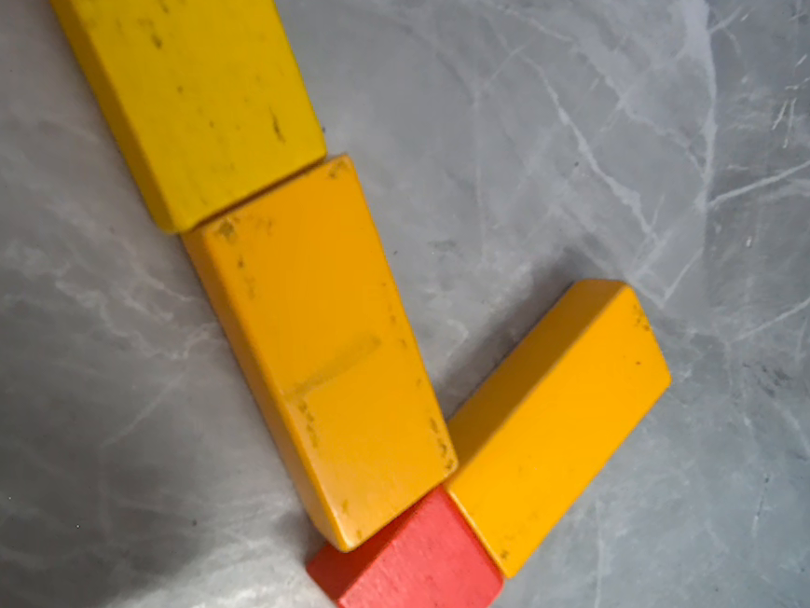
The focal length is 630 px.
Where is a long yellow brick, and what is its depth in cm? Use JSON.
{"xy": [158, 7], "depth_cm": 9.0}
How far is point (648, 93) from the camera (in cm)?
15.3
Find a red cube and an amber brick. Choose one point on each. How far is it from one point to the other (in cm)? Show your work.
Red cube: pixel (410, 588), depth: about 12.6 cm
Amber brick: pixel (320, 346), depth: about 10.9 cm
Difference across the image: about 4.8 cm
Depth difference = 12.6 - 10.9 = 1.7 cm
Total distance = sqrt(difference across the image^2 + depth difference^2) = sqrt(4.8^2 + 1.7^2) = 5.1 cm
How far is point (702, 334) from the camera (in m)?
0.175
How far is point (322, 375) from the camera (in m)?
0.110
